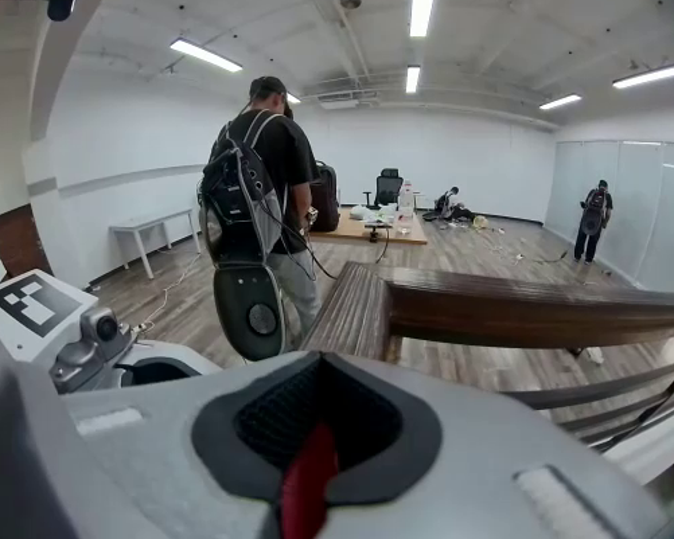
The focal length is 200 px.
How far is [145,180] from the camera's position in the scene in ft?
7.42

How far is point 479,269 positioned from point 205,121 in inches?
203.83

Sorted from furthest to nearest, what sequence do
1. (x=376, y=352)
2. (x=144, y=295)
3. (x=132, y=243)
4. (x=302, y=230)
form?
1. (x=132, y=243)
2. (x=144, y=295)
3. (x=302, y=230)
4. (x=376, y=352)

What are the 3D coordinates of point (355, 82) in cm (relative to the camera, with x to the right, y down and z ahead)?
(48.9, -409.2, 349.0)

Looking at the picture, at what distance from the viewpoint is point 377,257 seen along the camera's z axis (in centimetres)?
252.4

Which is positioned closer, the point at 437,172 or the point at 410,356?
the point at 410,356

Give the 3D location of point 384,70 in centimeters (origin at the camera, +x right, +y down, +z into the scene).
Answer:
(104.9, -403.5, 308.0)

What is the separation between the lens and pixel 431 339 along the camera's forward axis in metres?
0.23

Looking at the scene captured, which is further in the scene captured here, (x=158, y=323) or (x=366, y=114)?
(x=366, y=114)

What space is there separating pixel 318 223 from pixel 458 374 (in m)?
1.25

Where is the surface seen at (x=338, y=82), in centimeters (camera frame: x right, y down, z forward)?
(10.4, -424.3, 361.3)

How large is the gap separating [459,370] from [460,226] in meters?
3.39

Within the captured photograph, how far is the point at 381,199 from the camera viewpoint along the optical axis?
3190 millimetres

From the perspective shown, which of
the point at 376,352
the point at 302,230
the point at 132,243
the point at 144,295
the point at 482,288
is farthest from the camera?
the point at 132,243

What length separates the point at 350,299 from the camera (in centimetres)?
19.7

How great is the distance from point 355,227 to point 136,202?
3.40 m

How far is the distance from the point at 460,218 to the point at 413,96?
9.864ft

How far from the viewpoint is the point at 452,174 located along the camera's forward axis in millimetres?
4260

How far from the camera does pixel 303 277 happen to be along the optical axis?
94.3 centimetres

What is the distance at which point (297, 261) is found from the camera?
0.88 metres

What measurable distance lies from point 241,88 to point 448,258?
4992 mm

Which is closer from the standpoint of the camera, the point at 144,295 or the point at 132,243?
the point at 144,295

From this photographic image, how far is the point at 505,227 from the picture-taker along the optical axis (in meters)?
3.70
